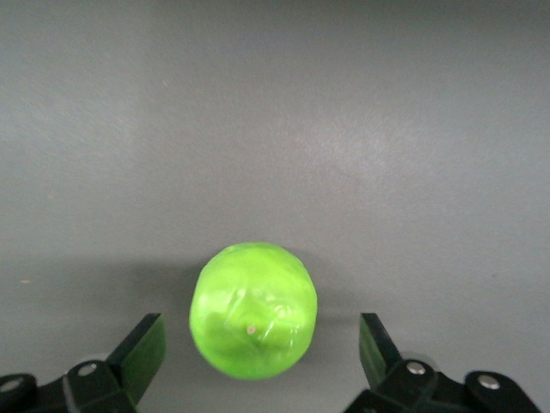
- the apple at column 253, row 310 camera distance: 16.2 cm
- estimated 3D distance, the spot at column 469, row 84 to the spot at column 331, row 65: 10.2 cm
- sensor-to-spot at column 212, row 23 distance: 23.4 cm
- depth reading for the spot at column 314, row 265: 23.6 cm
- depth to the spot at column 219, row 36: 23.4 cm
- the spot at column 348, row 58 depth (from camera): 23.6 cm
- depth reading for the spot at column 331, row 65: 23.6 cm
